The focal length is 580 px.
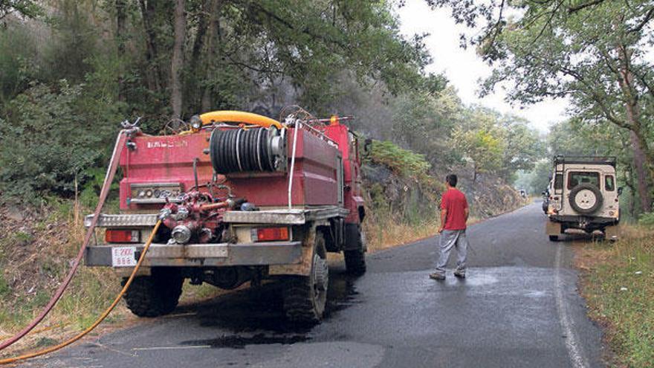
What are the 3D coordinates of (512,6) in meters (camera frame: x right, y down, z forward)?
(3.89, -3.73, 12.12)

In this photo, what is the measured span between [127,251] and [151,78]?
366 inches

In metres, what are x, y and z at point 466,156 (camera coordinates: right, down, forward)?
(10.02, -1.98, 41.50)

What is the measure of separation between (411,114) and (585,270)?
19231 millimetres

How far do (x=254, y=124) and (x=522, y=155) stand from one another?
5830 centimetres

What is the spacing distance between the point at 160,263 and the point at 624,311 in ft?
17.7

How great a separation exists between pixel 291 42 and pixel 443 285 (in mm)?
8508

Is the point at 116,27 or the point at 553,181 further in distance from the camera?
the point at 553,181

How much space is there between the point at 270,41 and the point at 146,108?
404 centimetres

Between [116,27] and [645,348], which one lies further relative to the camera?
[116,27]

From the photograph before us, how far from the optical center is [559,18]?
39.3ft

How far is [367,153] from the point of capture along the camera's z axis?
1137 cm

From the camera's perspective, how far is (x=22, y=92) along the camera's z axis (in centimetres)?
1272

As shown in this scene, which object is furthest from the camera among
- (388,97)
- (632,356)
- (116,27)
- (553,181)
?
(388,97)

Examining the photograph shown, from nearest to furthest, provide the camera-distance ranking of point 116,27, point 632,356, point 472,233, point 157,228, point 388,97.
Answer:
point 632,356 → point 157,228 → point 116,27 → point 472,233 → point 388,97

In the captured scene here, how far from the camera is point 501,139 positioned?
47000mm

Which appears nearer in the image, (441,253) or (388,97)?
(441,253)

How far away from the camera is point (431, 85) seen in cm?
1566

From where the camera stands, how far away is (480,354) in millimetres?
5293

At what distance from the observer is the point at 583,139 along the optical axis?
31250mm

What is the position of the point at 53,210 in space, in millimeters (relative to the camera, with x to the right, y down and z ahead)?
(-5000, 475, 10539)

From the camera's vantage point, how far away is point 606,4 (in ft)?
49.3

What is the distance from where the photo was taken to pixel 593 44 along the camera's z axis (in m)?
16.6
